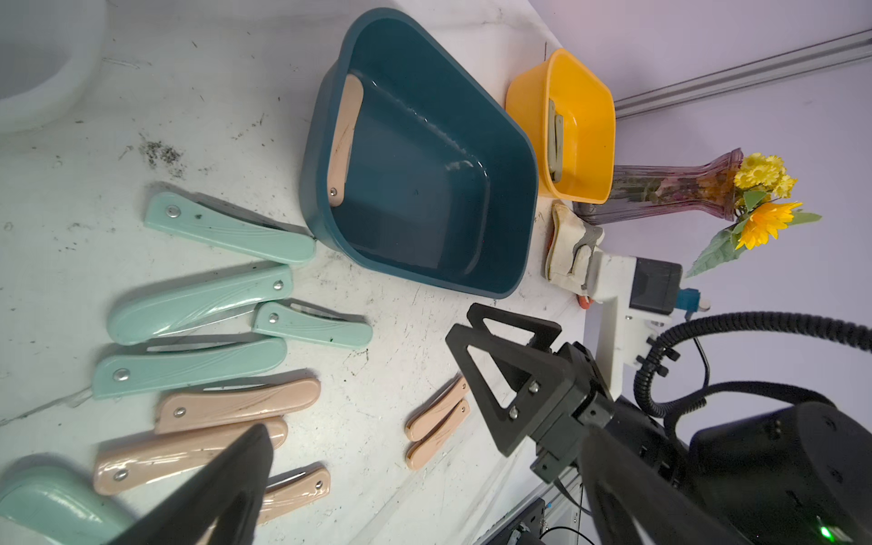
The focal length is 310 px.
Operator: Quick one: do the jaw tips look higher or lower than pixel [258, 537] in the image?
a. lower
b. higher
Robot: b. higher
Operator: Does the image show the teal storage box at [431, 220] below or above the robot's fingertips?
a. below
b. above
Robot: b. above
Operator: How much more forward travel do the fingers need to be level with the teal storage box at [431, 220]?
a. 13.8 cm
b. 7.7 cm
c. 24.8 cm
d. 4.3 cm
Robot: c. 24.8 cm
